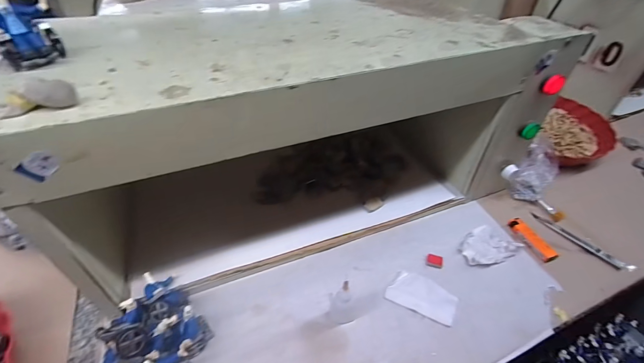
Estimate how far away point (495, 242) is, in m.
0.48
